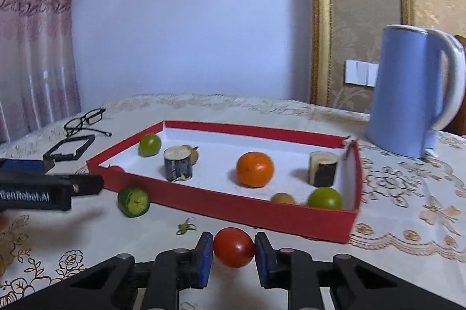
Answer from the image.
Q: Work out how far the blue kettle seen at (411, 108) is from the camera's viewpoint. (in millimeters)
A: 354 mm
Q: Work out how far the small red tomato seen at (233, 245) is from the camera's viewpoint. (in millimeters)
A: 130 mm
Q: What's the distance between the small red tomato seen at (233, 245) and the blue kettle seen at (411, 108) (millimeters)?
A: 403 mm
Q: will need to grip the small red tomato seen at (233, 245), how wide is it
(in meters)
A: 0.023 m
